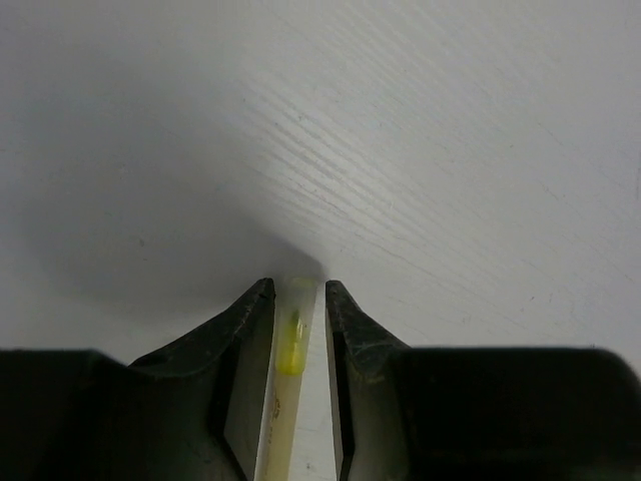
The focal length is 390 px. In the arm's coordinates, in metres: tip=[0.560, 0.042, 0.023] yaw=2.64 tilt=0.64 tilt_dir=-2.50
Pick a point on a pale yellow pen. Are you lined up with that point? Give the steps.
Pale yellow pen: at (291, 351)
Going straight down, the gripper lands at: (297, 285)
Error right in the picture ≈ -0.002 m
Error up in the picture ≈ -0.029 m
Picture right, in the arm's axes = (cos(yaw), sin(yaw)) = (cos(2.64), sin(2.64)) = (-0.877, 0.481)
Picture up, in the arm's axes = (-sin(yaw), cos(yaw)) = (-0.481, -0.877)
Move = error right · picture right + error up · picture up = -0.002 · (-0.877, 0.481) + (-0.029) · (-0.481, -0.877) = (0.016, 0.024) m
Goal = tip + move = (0.560, 0.042) + (0.016, 0.024) = (0.576, 0.066) m
Length of the move = √(0.016² + 0.024²) = 0.029 m
Lined up (within 0.02 m)? 0.029 ≥ 0.02, so no
